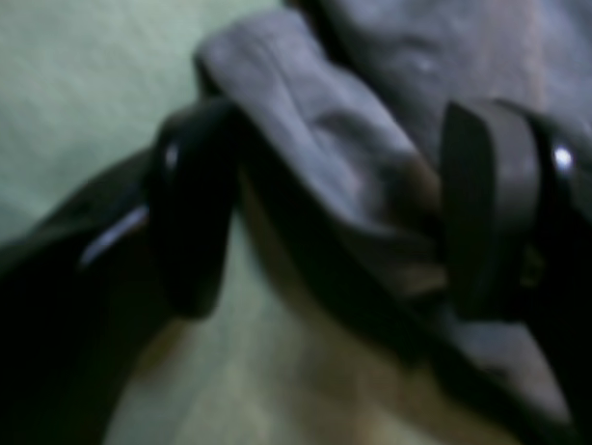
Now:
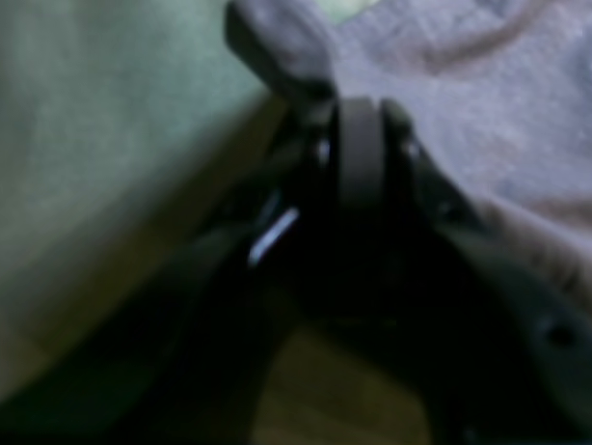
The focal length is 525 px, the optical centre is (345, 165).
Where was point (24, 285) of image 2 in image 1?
out of view
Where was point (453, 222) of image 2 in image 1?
on the gripper
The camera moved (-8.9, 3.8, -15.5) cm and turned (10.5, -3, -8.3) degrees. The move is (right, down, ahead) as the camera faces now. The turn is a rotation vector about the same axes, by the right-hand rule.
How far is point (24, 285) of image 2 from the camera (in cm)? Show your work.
Same point in image 1: out of view, so can't triangulate
Depth ≈ 16.7 cm
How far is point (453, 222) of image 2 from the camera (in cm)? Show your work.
Same point in image 1: it moves with the camera, so can't triangulate
Depth ≈ 8.6 cm
